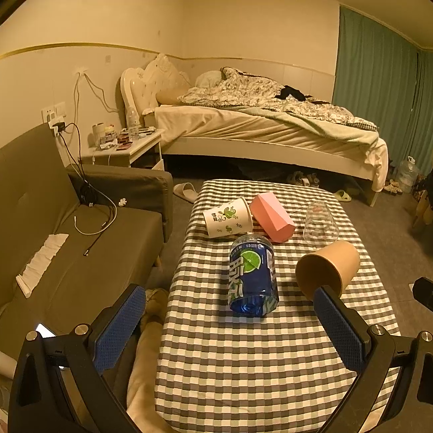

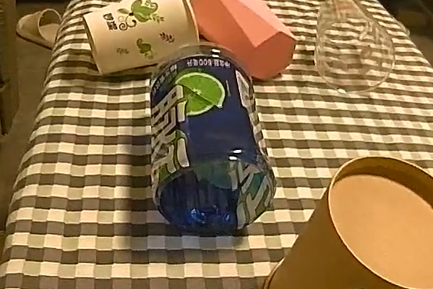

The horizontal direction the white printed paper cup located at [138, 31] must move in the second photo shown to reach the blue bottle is right.
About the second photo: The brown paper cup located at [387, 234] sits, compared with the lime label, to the right in the photo.
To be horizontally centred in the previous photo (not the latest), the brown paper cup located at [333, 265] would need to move left.
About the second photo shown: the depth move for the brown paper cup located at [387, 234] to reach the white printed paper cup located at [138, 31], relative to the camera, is farther
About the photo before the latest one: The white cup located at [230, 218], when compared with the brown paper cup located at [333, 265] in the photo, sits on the left.
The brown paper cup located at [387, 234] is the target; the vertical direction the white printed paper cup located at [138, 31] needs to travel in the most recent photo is down.
